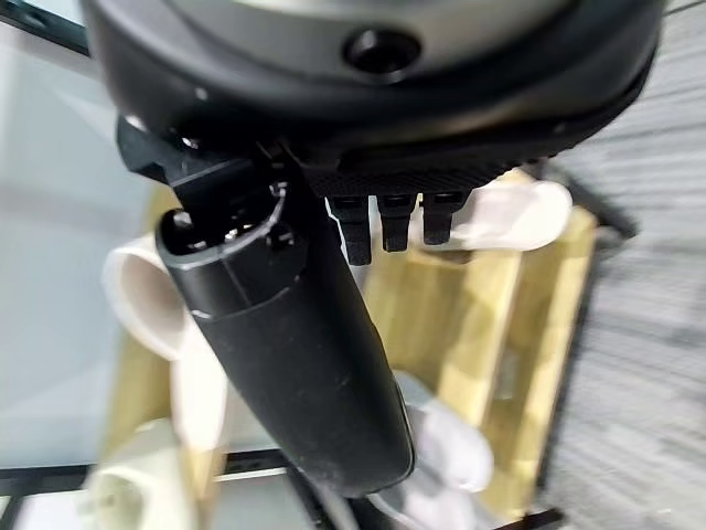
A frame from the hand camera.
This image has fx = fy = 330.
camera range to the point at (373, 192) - 76 mm
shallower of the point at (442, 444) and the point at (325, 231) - the point at (325, 231)
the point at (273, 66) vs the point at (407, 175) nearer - the point at (273, 66)
